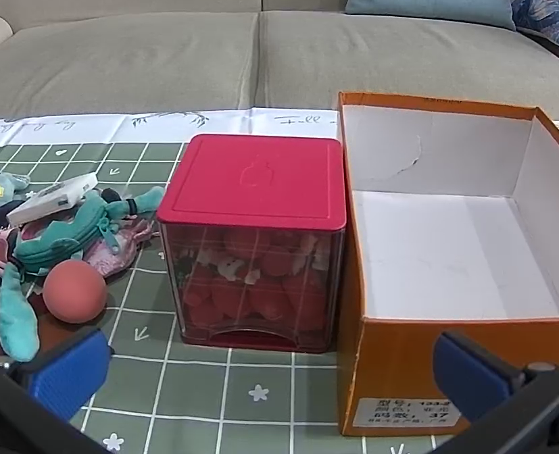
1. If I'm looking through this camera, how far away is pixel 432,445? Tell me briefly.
Pixel 432,445 has a depth from the camera of 29.5 cm.
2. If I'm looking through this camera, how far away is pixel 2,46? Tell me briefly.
Pixel 2,46 has a depth from the camera of 105.2 cm.
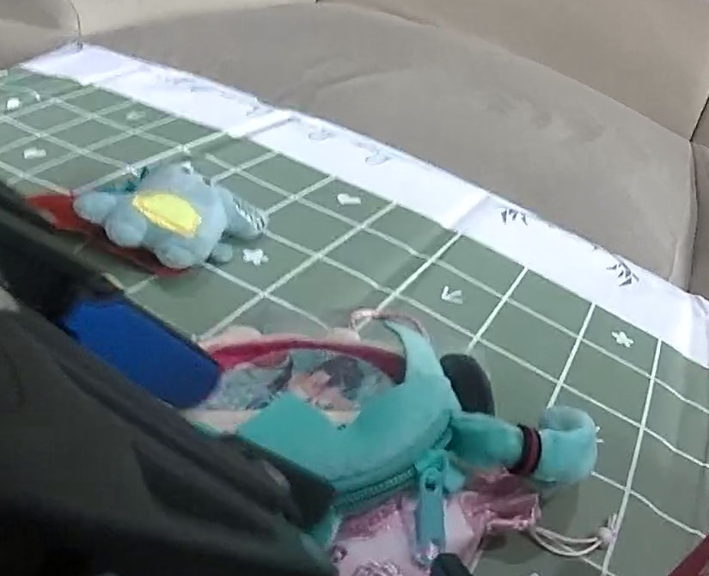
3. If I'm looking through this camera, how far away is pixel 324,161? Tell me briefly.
Pixel 324,161 has a depth from the camera of 44.0 cm.
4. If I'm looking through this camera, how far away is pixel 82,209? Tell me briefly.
Pixel 82,209 has a depth from the camera of 26.6 cm.
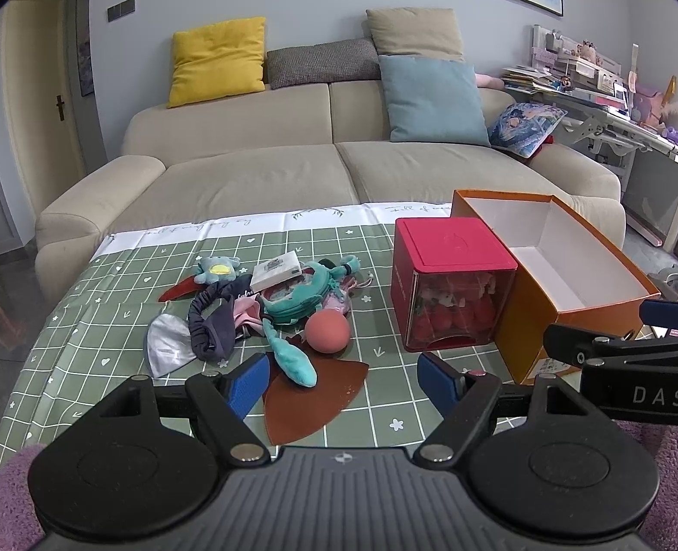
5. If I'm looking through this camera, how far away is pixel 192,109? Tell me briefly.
Pixel 192,109 has a depth from the camera of 111.7 cm.
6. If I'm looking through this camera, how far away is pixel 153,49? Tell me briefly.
Pixel 153,49 has a depth from the camera of 105.2 cm.
